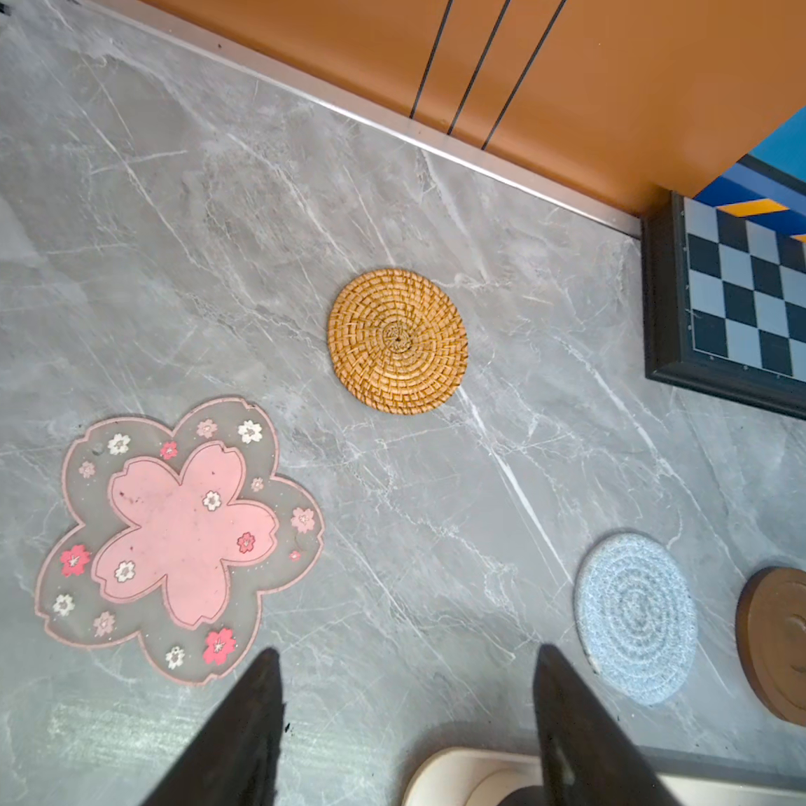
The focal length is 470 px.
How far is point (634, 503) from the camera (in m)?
0.38
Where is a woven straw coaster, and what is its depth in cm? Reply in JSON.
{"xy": [395, 327], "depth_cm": 35.2}
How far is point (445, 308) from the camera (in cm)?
36.8
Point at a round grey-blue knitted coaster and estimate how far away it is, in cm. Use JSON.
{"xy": [634, 601], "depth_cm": 34.8}
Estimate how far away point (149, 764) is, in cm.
25.1
